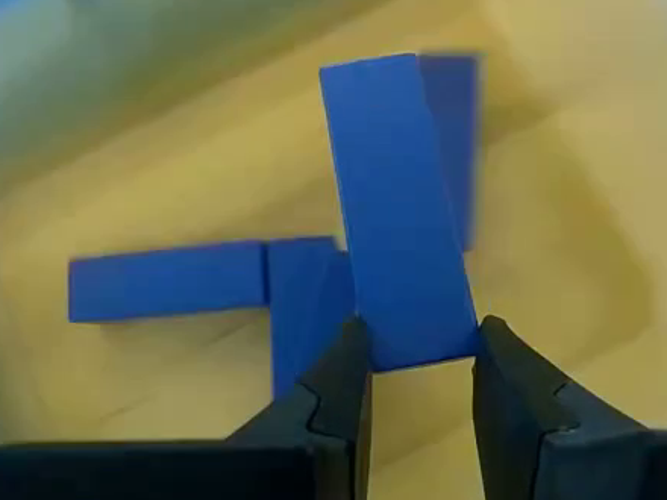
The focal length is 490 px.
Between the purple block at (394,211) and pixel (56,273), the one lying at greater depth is pixel (56,273).
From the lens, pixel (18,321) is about 206 mm away.
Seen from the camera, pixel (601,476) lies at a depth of 49 mm.
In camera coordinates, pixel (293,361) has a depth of 165 mm.
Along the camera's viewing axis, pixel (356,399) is 70 mm out.
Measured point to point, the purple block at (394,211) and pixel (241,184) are 109 mm apart.
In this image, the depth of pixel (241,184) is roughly 201 mm.
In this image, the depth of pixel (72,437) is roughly 195 mm.
